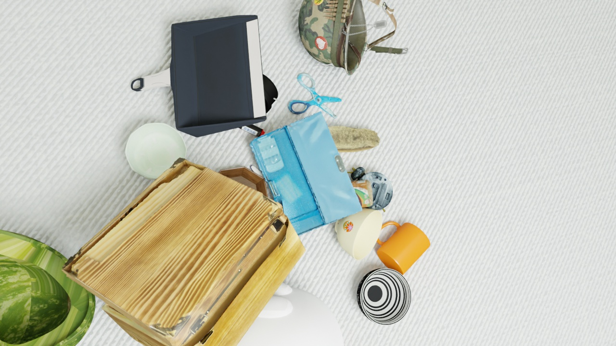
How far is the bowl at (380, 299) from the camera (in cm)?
98.1
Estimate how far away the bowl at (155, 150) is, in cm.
90.1
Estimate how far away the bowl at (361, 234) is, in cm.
97.9
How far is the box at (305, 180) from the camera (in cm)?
93.6
